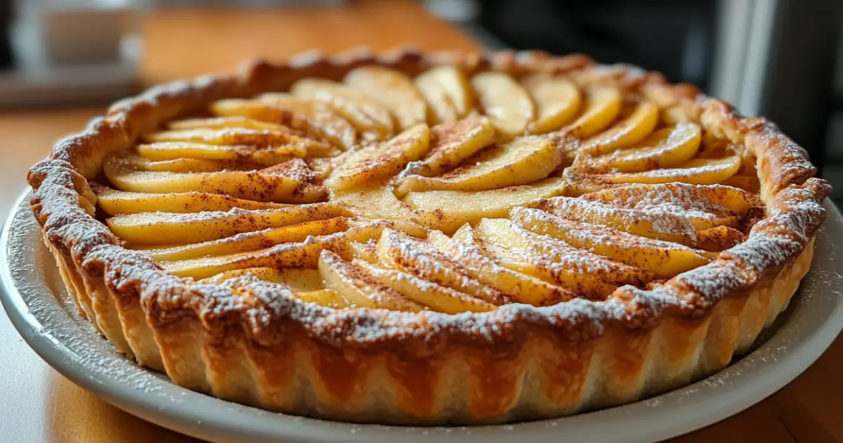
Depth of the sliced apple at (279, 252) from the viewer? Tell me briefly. Close to 37.9 cm.
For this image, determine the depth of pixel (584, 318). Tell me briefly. Maybe 33.5 cm.
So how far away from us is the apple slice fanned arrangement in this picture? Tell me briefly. Around 42.7 cm.
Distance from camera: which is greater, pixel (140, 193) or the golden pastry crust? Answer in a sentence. Pixel (140, 193) lies farther out.
